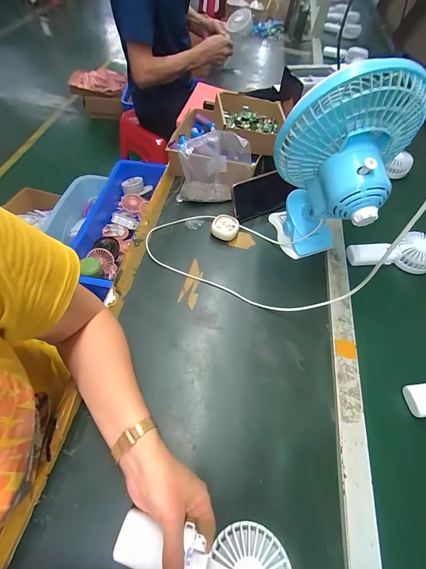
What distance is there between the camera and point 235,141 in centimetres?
53.4

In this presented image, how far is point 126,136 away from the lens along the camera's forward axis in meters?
1.20

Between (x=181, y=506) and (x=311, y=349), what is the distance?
287 millimetres

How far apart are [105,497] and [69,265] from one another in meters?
0.29

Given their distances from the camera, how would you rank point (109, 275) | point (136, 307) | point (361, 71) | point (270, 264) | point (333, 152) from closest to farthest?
point (361, 71), point (333, 152), point (136, 307), point (270, 264), point (109, 275)

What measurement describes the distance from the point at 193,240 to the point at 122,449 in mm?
390

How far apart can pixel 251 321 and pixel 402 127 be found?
0.35 m

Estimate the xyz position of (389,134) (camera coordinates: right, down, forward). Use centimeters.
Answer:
(24.6, -20.8, 37.2)

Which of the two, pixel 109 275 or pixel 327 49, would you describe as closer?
pixel 109 275

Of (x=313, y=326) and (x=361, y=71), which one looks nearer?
(x=361, y=71)

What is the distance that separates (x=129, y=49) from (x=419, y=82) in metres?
0.86

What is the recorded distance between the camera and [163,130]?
1309mm

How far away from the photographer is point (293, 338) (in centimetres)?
45.2

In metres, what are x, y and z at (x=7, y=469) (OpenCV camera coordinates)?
(-0.179, 0.161, 0.233)

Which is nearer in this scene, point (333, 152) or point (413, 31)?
point (333, 152)

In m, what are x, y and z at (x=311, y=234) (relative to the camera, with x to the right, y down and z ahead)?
(0.193, -0.097, 0.523)

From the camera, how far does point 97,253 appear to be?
33.31 inches

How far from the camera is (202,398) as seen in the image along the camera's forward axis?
39.9cm

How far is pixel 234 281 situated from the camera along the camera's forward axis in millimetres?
566

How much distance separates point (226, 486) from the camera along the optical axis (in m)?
0.34

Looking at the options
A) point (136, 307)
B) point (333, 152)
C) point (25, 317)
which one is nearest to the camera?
point (25, 317)

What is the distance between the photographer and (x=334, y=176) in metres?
0.40

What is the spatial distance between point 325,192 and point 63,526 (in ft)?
1.91
